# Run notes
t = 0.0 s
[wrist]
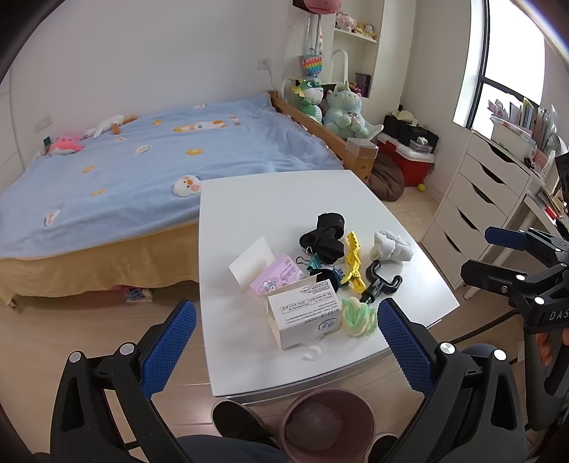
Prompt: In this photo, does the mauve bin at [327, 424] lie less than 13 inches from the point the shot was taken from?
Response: no

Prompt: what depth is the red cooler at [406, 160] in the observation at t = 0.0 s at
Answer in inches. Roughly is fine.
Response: 51 inches

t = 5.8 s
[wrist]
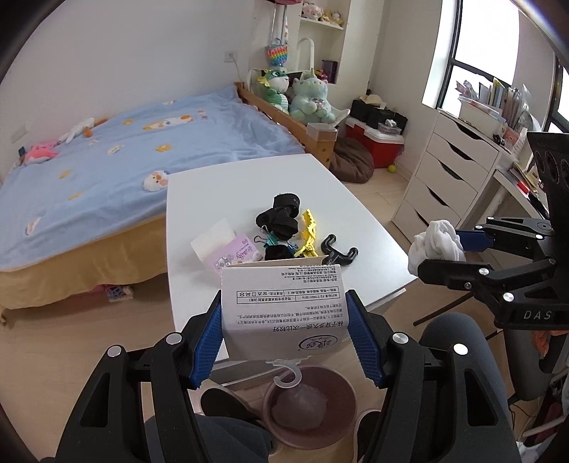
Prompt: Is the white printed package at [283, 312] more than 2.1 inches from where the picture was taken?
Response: yes

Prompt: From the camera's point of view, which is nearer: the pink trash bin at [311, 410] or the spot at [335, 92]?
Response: the pink trash bin at [311, 410]

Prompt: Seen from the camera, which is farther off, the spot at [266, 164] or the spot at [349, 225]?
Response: the spot at [266, 164]

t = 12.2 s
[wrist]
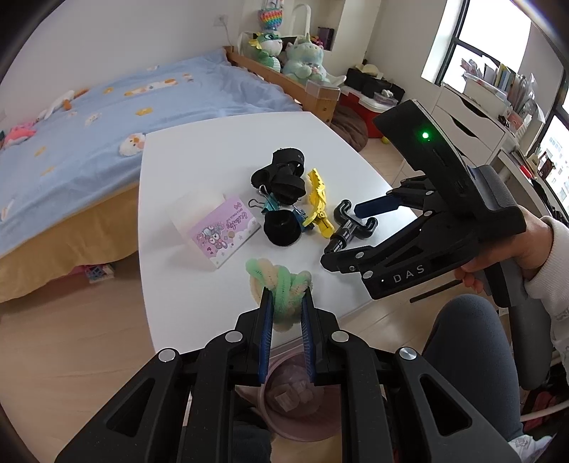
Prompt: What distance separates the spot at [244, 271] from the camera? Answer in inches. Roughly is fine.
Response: 7 inches

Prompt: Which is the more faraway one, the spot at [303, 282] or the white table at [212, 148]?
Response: the white table at [212, 148]

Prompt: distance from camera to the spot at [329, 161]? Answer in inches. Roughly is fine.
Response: 12 inches

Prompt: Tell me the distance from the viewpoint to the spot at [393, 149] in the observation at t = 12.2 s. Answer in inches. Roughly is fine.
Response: 57 inches

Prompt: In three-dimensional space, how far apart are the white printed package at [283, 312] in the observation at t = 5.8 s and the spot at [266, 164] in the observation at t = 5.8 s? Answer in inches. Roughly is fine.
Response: 16 inches

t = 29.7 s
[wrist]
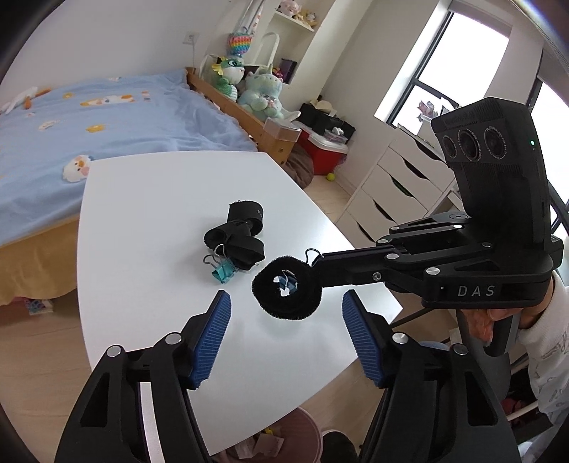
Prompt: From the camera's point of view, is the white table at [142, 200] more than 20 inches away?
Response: no

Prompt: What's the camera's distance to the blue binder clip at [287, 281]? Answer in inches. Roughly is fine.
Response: 5 inches

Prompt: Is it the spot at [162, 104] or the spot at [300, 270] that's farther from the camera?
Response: the spot at [162, 104]

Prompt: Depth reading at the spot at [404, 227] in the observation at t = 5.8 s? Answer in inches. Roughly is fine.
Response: 42 inches

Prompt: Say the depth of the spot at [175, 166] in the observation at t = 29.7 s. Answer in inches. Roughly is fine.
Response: 11 inches

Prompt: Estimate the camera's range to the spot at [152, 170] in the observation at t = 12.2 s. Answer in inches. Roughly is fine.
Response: 10 inches

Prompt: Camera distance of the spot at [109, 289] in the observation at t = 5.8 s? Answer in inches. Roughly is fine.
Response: 24 inches

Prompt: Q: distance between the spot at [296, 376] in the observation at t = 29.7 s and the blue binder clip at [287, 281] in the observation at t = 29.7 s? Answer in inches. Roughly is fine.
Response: 4 inches

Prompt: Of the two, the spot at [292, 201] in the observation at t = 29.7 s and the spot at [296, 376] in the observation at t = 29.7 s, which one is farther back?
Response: the spot at [292, 201] in the observation at t = 29.7 s

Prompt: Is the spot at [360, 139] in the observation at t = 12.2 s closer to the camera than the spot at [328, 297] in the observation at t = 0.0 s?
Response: no

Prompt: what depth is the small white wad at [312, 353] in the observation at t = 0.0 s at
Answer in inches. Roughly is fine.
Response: 8 inches

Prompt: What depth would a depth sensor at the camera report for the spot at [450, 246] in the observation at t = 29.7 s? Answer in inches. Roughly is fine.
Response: 5 inches

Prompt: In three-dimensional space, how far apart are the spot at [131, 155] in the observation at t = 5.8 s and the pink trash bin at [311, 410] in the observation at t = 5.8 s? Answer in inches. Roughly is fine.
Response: 41 inches

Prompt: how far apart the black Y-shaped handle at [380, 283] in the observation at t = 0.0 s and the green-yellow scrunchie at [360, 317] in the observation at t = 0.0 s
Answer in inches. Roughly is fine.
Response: 3 inches

